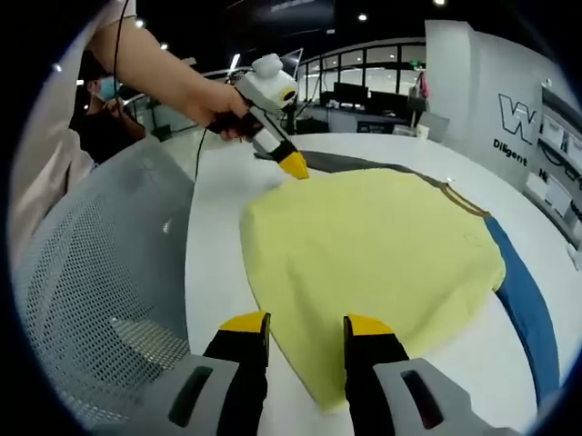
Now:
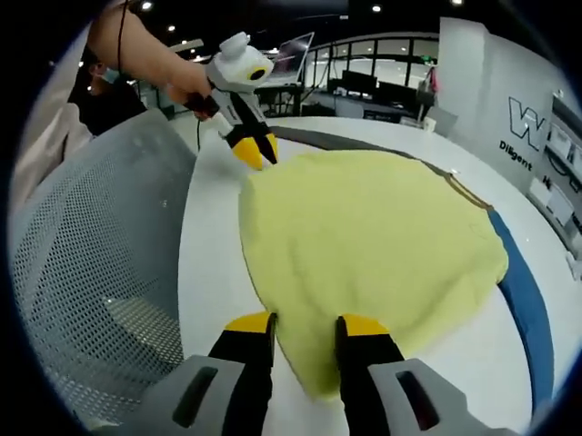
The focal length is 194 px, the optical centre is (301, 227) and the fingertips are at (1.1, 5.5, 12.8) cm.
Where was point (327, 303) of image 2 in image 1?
[328, 317]
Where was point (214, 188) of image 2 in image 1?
[215, 212]
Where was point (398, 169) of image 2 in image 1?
[395, 183]
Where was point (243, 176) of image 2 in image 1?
[243, 201]
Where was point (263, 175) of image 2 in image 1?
[262, 201]
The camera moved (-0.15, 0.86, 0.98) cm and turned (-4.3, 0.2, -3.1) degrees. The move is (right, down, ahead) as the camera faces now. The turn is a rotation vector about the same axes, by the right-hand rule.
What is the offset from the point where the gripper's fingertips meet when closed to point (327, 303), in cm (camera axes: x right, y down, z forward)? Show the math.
In image 1: (328, 317)
Lens distortion: small
Without the rotation = (328, 317) rotated by (4.3, -0.2, 3.1) degrees = (322, 301)
Disparity in x = 322 − 327 = -5 px, too small to triangulate
Estimated depth ≈ 12.9 cm
Right of the camera ≈ 1.8 cm
Down from the camera ≈ 5.4 cm
Offset = (right, down, depth) − fingertips = (1.8, 5.4, 12.9) − (1.1, 5.5, 12.8) = (0.7, -0.1, 0.1) cm
Between the fingers? yes
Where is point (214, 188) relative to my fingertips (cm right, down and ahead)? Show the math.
In image 1: (215, 212)
Lens distortion: small
Without the rotation = (215, 212) rotated by (4.3, -0.2, 3.1) degrees = (215, 192)
Disparity in y = 192 − 188 = 4 px, too small to triangulate
Estimated depth ≈ 24.1 cm
Right of the camera ≈ -12.0 cm
Down from the camera ≈ -5.3 cm
Offset = (right, down, depth) − fingertips = (-12.0, -5.3, 24.1) − (1.1, 5.5, 12.8) = (-13.1, -10.8, 11.3) cm
Between the fingers? no
